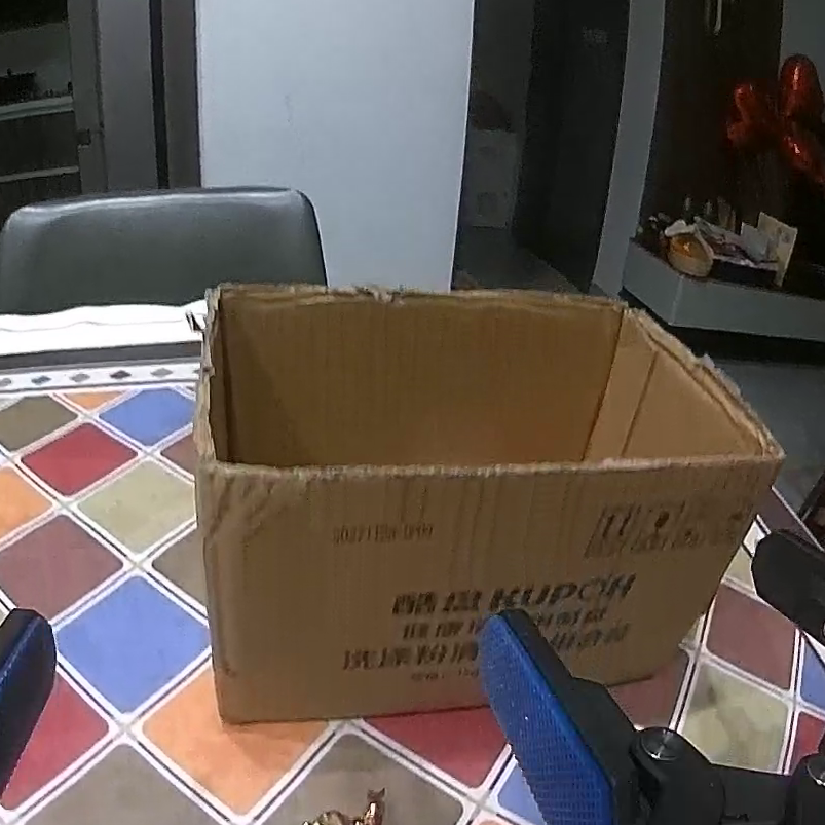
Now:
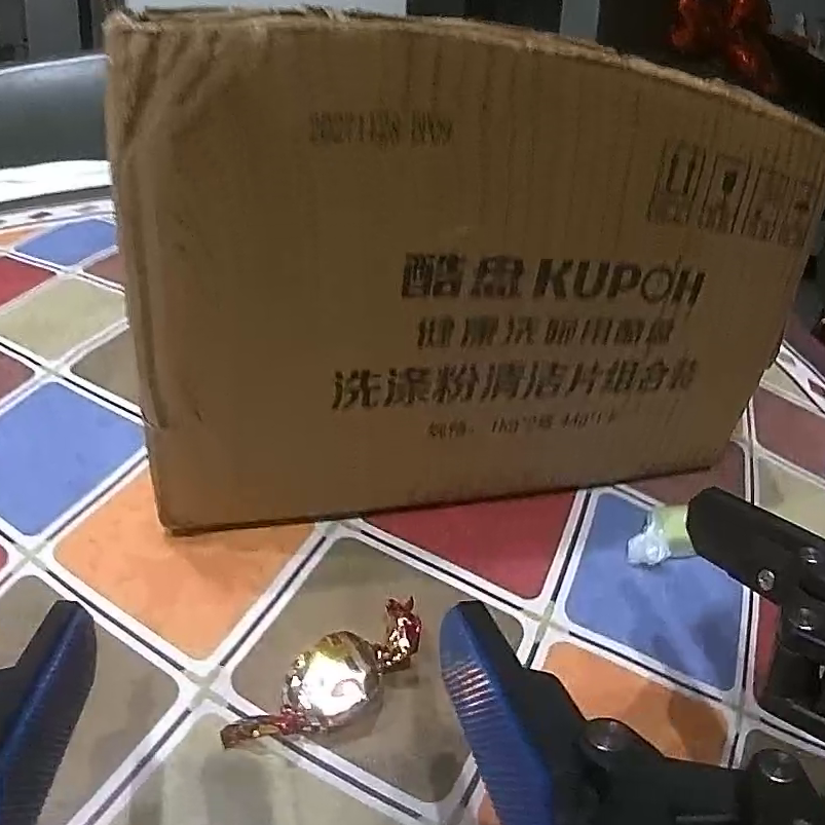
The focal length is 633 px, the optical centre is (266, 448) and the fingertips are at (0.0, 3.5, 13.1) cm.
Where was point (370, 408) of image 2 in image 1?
[368, 668]
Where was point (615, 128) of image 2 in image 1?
[561, 510]
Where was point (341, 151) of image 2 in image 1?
[354, 546]
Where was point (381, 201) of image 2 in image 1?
[381, 570]
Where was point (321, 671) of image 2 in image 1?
out of view
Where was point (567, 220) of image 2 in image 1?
[518, 566]
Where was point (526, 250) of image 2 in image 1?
[485, 585]
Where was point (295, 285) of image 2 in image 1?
[321, 611]
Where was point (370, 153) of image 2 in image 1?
[374, 546]
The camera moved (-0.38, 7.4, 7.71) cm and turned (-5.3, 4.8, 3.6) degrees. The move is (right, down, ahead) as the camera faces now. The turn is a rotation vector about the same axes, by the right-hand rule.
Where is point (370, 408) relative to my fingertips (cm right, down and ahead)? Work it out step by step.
Match in image 1: (368, 668)
Lens distortion: too large to triangulate
Depth ≈ 17.3 cm
Right of the camera = (x − centre x) × depth ÷ focal length = (370 − 266) × 17.3 ÷ 633 = 2.8 cm
Down from the camera = (y − centre y) × depth ÷ focal length = (408 − 448) × 17.3 ÷ 633 = -1.1 cm
From the fingertips = (right, down, depth) − fingertips = (2.8, -1.1, 17.3) − (0.0, 3.5, 13.1) = (2.8, -4.6, 4.2) cm
Between the fingers? no
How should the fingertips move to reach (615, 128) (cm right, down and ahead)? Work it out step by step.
Match in image 1: (561, 510)
Lens distortion: too large to triangulate
Depth ≈ 12.2 cm
Right of the camera ≈ 8.5 cm
Down from the camera ≈ -7.7 cm
From the fingertips = (right, down, depth) − fingertips = (8.5, -7.7, 12.2) − (0.0, 3.5, 13.1) = (8.5, -11.2, -0.9) cm
Between the fingers? no
